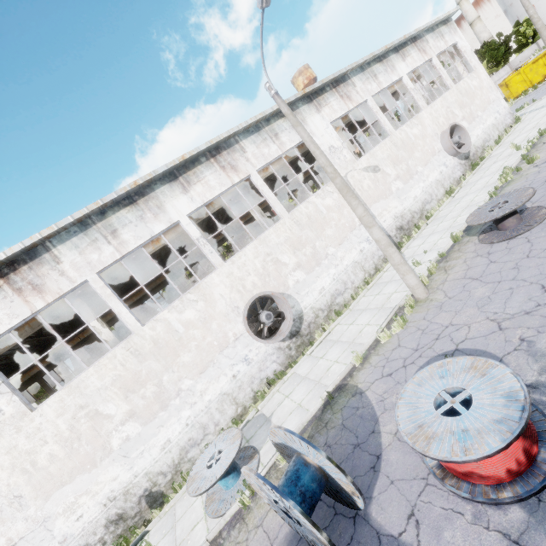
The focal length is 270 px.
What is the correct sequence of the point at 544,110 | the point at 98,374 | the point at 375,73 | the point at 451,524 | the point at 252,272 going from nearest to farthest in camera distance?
the point at 451,524
the point at 98,374
the point at 252,272
the point at 375,73
the point at 544,110

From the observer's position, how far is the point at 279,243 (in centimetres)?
1302

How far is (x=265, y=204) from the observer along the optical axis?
30.3m

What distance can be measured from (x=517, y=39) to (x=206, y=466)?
65.3 m

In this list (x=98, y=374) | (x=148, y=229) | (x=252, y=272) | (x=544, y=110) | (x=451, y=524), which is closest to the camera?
(x=451, y=524)

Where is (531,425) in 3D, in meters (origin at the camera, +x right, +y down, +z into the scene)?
(4.00, 2.35, 4.21)

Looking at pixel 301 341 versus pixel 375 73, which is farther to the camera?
pixel 375 73

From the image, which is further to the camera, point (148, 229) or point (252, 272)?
point (252, 272)

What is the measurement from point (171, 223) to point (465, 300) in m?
10.9

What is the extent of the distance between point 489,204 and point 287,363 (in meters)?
10.2

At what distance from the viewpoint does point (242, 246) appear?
104 ft

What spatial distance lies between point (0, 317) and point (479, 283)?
15.3 m

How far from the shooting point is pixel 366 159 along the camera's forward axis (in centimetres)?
1586

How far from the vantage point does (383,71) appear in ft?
57.9

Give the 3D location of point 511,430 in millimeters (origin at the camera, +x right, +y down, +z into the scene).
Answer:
(3236, 2136, 3705)

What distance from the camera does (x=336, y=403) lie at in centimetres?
801

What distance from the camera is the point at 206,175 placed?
1230 cm

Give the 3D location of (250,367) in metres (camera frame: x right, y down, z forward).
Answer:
(-0.96, 4.00, 11.59)

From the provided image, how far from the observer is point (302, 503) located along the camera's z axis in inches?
181

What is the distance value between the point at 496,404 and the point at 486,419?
287mm

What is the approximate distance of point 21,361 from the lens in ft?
74.1

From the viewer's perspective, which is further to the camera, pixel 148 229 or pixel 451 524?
pixel 148 229

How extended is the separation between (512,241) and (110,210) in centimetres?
1439
